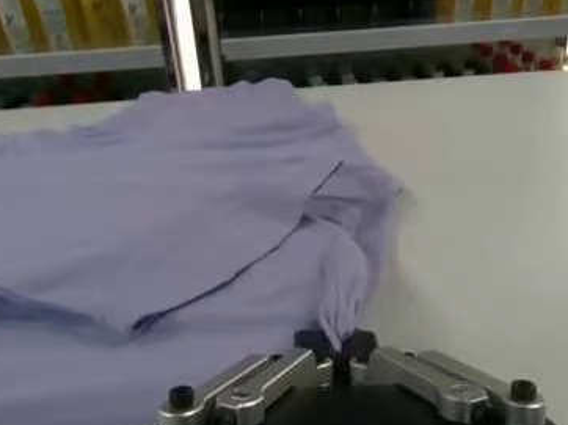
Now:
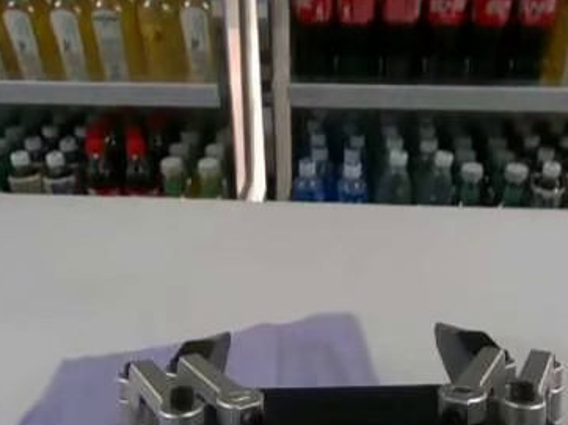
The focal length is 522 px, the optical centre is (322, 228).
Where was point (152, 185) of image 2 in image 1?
hidden
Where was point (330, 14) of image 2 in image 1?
out of view
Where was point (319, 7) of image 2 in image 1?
out of view
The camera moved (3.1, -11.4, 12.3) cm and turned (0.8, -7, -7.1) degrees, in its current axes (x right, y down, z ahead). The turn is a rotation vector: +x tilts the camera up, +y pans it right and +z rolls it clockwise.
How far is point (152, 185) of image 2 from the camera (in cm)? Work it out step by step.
Same point in image 1: hidden, so can't triangulate
Estimated depth: about 96.8 cm
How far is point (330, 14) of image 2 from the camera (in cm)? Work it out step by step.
Same point in image 1: out of view, so can't triangulate
Estimated depth: about 82.8 cm
